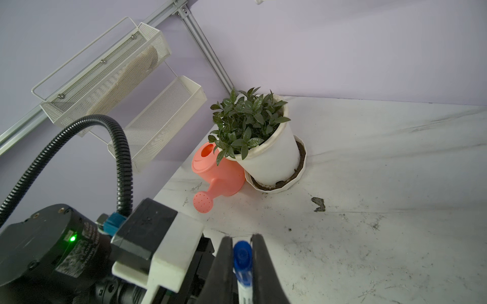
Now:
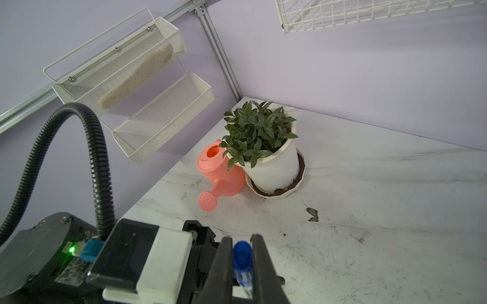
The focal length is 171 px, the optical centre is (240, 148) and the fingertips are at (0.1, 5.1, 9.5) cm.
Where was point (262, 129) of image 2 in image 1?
[251, 117]
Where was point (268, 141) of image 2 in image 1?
[261, 130]
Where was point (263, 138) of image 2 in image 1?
[254, 127]
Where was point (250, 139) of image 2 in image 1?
[240, 130]
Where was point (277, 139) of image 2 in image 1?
[268, 126]
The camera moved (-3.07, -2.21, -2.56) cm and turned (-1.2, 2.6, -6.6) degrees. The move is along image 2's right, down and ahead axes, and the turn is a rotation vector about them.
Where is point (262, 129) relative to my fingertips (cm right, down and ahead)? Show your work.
Match in image 1: (251, 117)
Lens distortion: small, but non-square pixels can throw off triangulation
Depth by eye ≈ 32.5 cm
Right of the camera ≈ 4.2 cm
Down from the camera ≈ -3.4 cm
From the fingertips = (right, down, depth) - fingertips = (4.2, -3.4, 32.5) - (0.1, 5.1, 9.5) = (4.1, -8.5, 23.0) cm
Between the fingers? no
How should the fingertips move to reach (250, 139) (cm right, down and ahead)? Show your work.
Match in image 1: (240, 130)
Lens distortion: small
With the camera's turn undone = (240, 130) rotated by (1.2, -2.6, 6.6) degrees = (235, 126)
Disparity in x = 235 - 250 = -15 px
Pixels from centre = 235 - 240 = -5 px
Depth = (focal length × move right - pixels from centre × move ahead) / disparity = (171 × (-3.07) - (-5) × (-2.56)) / (-15) = (-524.97 - 12.8) / (-15) = -537.77 / (-15) = 35.9 cm
Right of the camera = (x - centre x) × depth / focal length = (250 - 240) × 35.9 / 171 = 2.1 cm
Down from the camera = (y - centre y) × depth / focal length = (139 - 148) × 35.9 / 171 = -1.9 cm
From the fingertips = (right, down, depth) - fingertips = (2.1, -1.9, 35.9) - (0.1, 5.1, 9.5) = (2.0, -7.0, 26.4) cm
Between the fingers? no
